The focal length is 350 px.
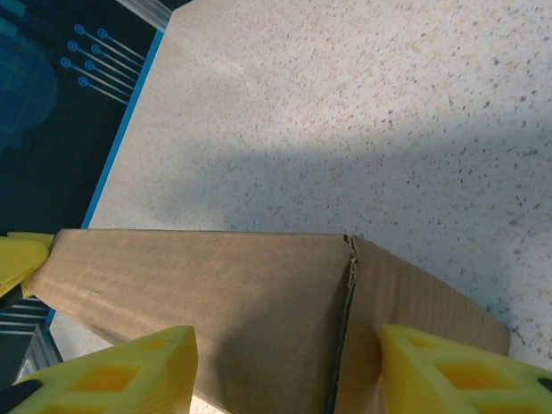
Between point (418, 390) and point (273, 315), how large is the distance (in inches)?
1.70

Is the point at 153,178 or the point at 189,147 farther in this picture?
the point at 153,178

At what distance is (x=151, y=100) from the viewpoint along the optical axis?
674 millimetres

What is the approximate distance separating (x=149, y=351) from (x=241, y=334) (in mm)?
32

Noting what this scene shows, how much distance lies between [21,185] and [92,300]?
658mm

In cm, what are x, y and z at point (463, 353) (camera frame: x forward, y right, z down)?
(7.1, 3.9, 3.1)

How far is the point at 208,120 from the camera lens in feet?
1.625

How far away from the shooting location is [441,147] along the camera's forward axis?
247 mm

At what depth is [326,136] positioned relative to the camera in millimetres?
328

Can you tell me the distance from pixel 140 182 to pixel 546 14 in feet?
1.807

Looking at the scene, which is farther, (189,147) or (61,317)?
(61,317)

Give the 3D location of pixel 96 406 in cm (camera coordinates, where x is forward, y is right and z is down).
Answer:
(5.7, -3.0, 3.3)

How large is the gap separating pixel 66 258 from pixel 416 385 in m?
0.239

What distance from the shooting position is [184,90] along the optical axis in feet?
1.910

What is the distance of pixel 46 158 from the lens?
0.710 meters

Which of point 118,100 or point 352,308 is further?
point 118,100

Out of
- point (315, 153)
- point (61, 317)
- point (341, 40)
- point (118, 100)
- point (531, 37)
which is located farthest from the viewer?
point (118, 100)

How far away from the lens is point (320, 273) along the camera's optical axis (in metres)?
0.093

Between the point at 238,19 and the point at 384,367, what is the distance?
1.803 feet

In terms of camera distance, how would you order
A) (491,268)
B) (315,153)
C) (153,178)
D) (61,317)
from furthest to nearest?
(61,317) > (153,178) > (315,153) > (491,268)

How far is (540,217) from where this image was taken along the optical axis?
0.194m

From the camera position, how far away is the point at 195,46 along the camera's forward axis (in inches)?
23.78

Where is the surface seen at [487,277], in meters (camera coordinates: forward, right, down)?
(0.203, 0.125, 0.041)
